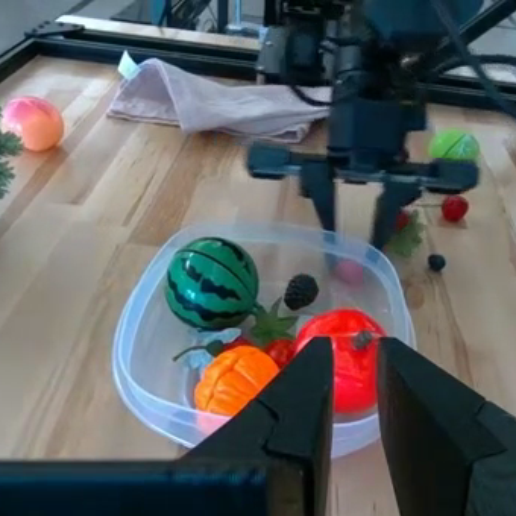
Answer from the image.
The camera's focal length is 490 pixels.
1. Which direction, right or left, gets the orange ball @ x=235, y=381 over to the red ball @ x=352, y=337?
Right.
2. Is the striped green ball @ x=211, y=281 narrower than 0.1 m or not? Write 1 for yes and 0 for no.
1
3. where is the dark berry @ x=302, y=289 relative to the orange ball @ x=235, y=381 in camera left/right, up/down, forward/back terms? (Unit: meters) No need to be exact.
Right by 0.03 m, up by 0.05 m and forward by 0.10 m.
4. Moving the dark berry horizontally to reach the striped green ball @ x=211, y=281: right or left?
Left.
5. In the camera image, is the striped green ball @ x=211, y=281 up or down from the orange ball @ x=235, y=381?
Up.
